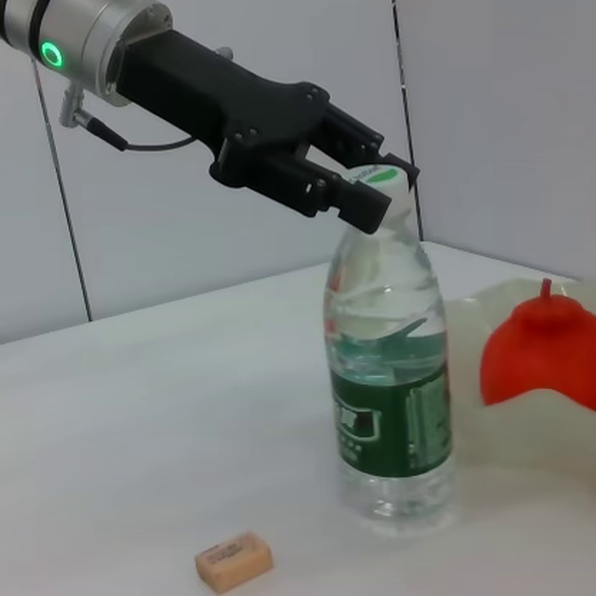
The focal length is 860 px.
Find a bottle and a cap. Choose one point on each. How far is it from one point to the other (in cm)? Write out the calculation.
Bottle: pixel (385, 330), depth ~ 41.2 cm
Cap: pixel (388, 180), depth ~ 39.5 cm
Difference across the image ~ 7.0 cm
Depth difference = 41.2 - 39.5 = 1.7 cm
Distance = sqrt(difference across the image**2 + depth difference**2) = sqrt(7.0**2 + 1.7**2) = 7.2 cm
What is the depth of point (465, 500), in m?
0.460
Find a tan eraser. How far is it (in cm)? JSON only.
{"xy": [242, 559], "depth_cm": 42.1}
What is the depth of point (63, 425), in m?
0.649
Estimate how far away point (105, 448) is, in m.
0.599
